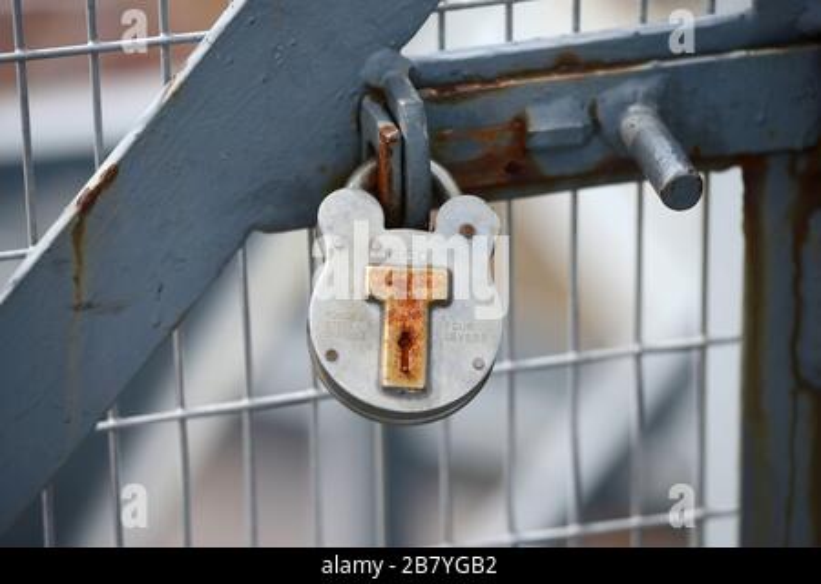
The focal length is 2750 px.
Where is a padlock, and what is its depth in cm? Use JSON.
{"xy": [405, 305], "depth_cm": 91.7}
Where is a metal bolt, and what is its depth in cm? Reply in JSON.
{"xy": [661, 157], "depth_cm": 96.4}
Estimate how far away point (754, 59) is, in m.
1.037
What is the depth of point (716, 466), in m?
1.230
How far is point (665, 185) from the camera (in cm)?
94.6
